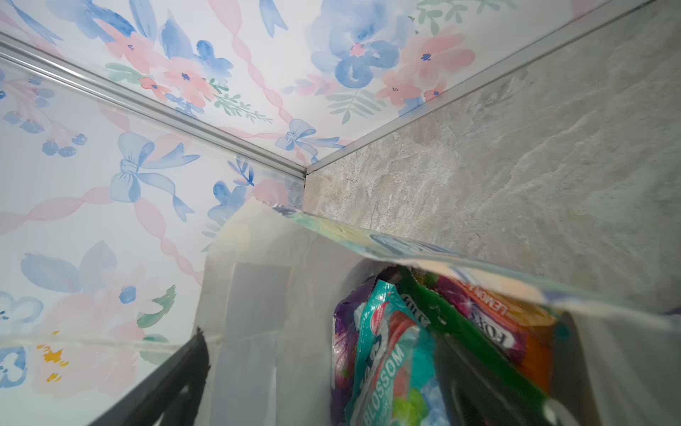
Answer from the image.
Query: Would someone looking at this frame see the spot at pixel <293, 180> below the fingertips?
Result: nope
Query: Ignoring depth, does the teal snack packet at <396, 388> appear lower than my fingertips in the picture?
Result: yep
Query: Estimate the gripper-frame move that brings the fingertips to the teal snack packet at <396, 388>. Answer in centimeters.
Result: right 4.6 cm, down 6.7 cm and forward 2.3 cm
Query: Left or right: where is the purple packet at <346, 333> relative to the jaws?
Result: right
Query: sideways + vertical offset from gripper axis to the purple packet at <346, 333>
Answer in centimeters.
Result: right 2.2 cm and down 8.7 cm
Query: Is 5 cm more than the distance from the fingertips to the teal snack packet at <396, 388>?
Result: nope
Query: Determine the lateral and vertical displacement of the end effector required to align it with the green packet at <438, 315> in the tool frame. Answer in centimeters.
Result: right 7.7 cm and down 3.9 cm
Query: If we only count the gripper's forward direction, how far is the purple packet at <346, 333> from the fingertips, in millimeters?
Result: 75 mm
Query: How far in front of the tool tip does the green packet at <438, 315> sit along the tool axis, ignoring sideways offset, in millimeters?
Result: 49 mm
